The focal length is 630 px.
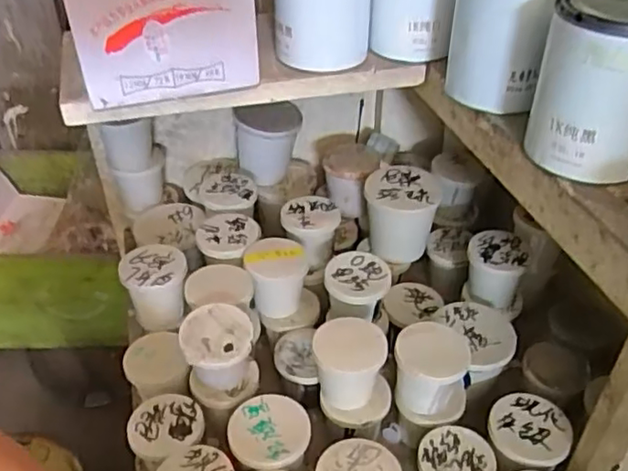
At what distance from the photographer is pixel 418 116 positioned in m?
0.941

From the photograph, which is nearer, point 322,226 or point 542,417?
point 542,417

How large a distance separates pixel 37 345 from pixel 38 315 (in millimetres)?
97

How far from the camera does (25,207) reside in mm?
1357

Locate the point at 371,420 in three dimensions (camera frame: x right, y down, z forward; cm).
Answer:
(5.8, 18.5, 62.2)

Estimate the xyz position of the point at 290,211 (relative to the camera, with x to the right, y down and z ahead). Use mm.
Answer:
(-29, -29, 772)

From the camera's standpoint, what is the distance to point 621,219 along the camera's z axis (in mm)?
492

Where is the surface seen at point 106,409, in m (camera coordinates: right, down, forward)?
(-0.510, 0.428, 1.543)

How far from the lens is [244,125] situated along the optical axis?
0.815m

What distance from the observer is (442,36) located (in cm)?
71.2

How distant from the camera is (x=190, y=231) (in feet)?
2.652

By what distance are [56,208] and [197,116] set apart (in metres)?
0.656

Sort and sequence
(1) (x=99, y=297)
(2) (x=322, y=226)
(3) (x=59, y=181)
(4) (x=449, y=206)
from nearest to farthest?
(2) (x=322, y=226)
(4) (x=449, y=206)
(1) (x=99, y=297)
(3) (x=59, y=181)

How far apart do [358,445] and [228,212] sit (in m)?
0.325

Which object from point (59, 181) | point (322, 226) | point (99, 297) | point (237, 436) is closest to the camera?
point (237, 436)

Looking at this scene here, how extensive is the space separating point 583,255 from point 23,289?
1.044 metres

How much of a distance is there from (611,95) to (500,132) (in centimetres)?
13.9

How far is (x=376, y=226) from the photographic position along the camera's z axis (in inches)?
30.92

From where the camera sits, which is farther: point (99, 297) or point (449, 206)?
point (99, 297)

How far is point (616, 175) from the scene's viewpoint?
0.522 metres

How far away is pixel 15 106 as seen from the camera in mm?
1305

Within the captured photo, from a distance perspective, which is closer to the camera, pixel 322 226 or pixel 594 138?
pixel 594 138

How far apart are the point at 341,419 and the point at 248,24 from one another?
39.9 centimetres
